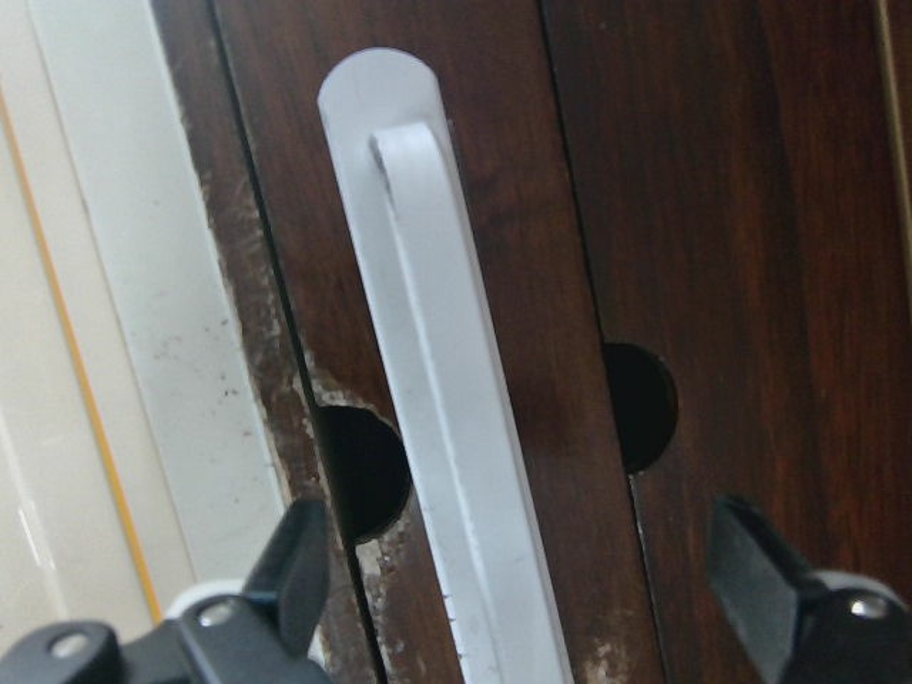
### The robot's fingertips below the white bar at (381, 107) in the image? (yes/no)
yes

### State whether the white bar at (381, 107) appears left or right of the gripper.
left

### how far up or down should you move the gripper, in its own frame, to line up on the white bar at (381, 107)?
up 9.2cm

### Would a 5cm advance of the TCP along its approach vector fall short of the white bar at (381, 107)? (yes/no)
no

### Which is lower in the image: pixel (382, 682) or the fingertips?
pixel (382, 682)

